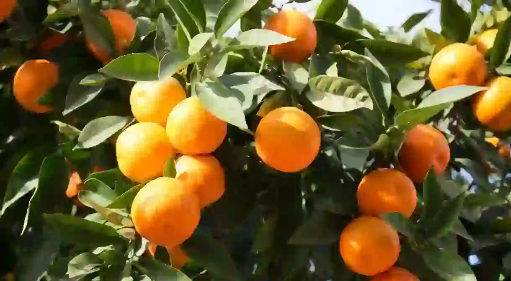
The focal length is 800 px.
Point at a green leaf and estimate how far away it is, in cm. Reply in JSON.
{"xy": [434, 104], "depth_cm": 82.5}
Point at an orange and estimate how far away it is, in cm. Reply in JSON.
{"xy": [165, 212], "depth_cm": 80.6}
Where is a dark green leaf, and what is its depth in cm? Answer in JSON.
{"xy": [83, 231], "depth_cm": 87.1}
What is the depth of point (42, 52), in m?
1.065
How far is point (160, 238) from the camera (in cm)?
81.4
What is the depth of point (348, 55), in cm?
94.2
